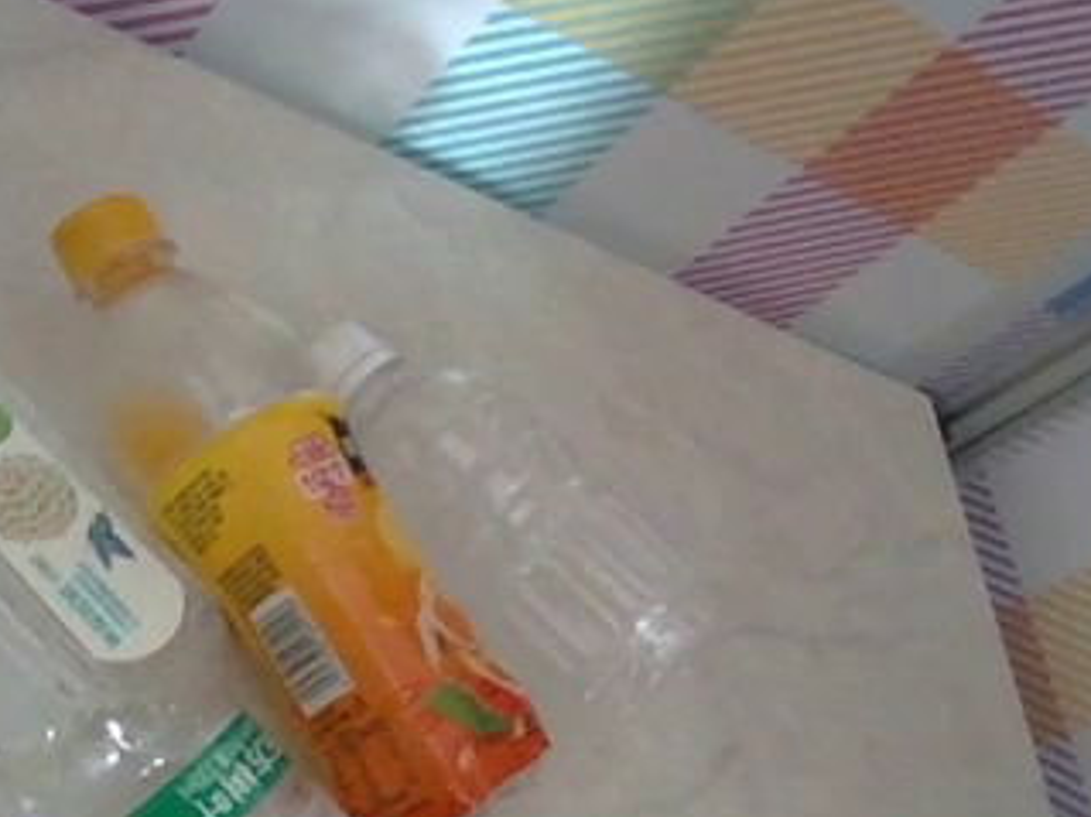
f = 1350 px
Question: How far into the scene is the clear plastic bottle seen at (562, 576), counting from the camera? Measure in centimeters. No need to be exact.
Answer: 42

